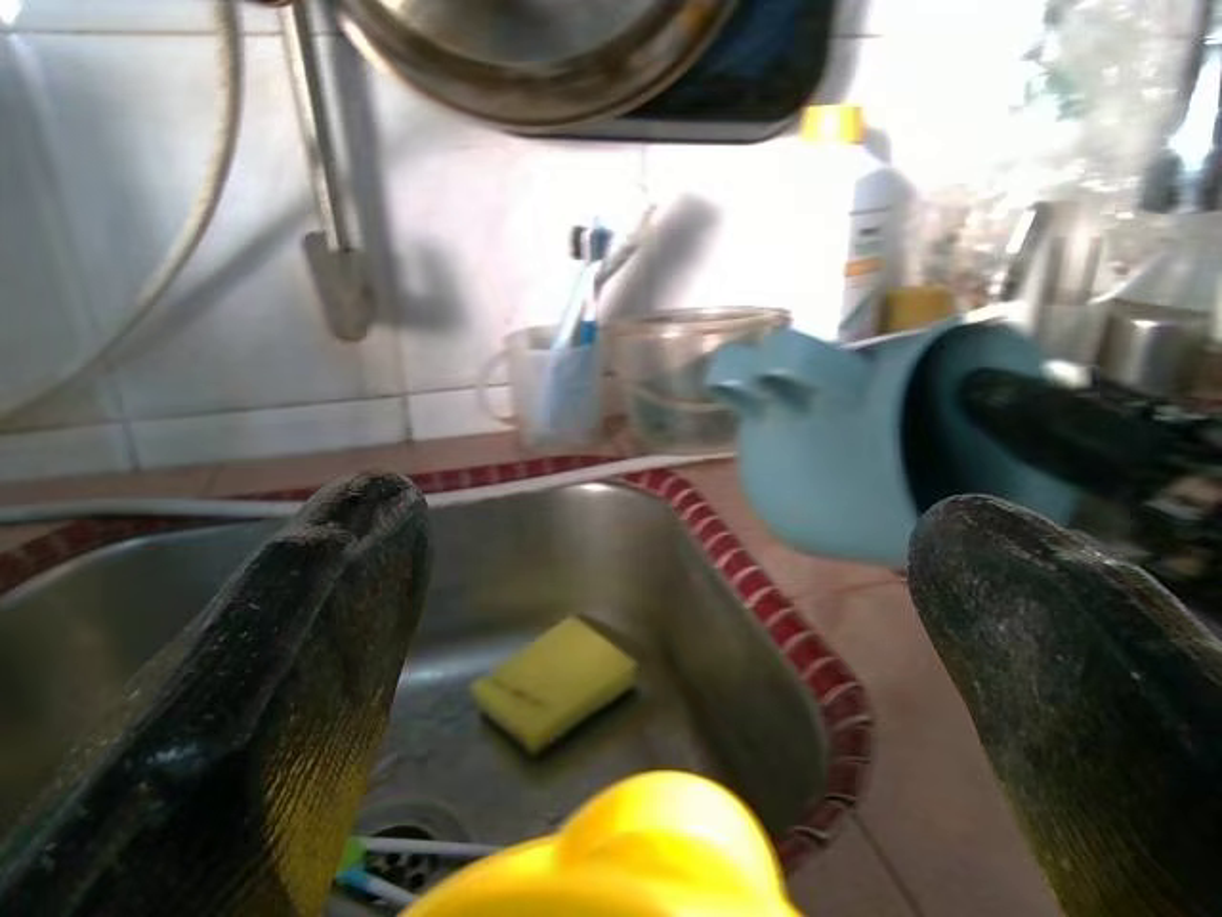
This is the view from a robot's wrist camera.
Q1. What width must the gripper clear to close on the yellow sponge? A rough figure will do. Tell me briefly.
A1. Close to 10 cm.

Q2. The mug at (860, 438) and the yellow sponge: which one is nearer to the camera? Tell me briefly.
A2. The mug is closer.

